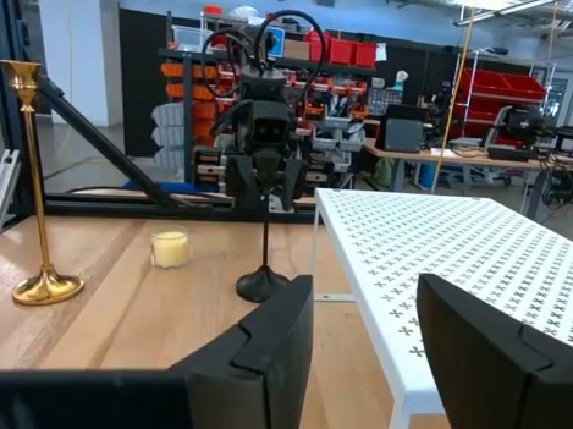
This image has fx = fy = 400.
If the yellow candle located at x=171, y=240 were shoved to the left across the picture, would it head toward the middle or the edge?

the edge

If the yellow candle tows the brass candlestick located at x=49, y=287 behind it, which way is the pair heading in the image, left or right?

right

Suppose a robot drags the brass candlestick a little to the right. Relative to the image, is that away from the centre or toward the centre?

toward the centre

